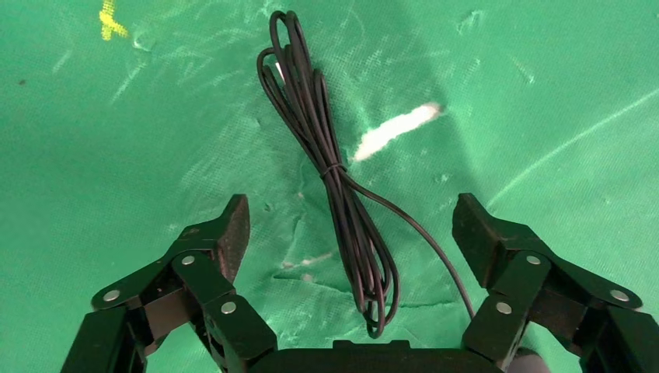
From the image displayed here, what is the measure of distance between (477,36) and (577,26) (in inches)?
2.11

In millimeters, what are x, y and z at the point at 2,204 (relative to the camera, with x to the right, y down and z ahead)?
(-156, 7, 160)

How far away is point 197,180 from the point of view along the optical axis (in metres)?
0.165

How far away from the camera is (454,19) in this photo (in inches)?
6.57

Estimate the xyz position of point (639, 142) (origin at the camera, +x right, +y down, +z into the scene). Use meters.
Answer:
(0.163, -0.025, 0.178)

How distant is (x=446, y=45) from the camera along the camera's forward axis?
0.549ft

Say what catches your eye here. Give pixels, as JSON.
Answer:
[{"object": "thin coiled cord", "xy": [334, 186]}]

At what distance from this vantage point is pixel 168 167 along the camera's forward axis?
6.45 inches

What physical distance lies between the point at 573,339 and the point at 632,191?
129mm

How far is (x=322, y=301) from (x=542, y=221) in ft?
0.406

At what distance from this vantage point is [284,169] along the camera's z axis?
0.168 m

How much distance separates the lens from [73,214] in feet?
0.535

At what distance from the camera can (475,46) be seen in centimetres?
16.8

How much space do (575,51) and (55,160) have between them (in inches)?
10.36

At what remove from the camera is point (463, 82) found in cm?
16.9
